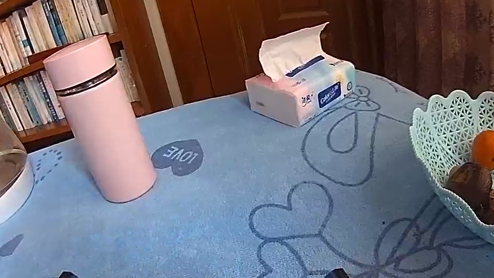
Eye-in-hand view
If I'm looking through this camera, how far away is the tissue pack at (305, 91)?
(1) 65.8 centimetres (2) 36.4 centimetres
Answer: 2
Does the pink tumbler measure wider than 9 centimetres across?
(1) Yes (2) No
Answer: 2
